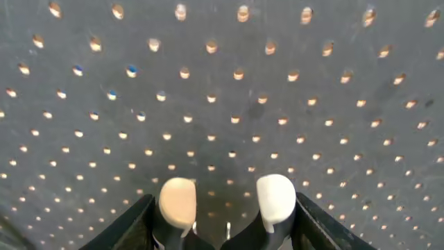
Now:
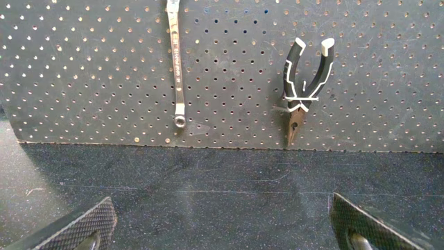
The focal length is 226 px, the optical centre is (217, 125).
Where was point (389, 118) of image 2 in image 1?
out of view
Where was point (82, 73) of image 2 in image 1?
out of view
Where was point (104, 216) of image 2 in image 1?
on the gripper
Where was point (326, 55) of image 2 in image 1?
out of view
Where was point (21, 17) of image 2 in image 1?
out of view
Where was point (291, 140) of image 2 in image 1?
out of view
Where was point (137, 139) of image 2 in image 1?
out of view
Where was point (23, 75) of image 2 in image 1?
out of view
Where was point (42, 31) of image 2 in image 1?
out of view
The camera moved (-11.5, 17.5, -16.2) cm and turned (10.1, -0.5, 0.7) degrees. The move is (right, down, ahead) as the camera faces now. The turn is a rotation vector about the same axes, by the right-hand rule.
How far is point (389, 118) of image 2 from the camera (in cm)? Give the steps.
In image 1: out of view, so can't triangulate
Depth ≈ 35.2 cm
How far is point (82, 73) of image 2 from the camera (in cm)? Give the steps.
In image 1: out of view, so can't triangulate
Depth ≈ 33.1 cm
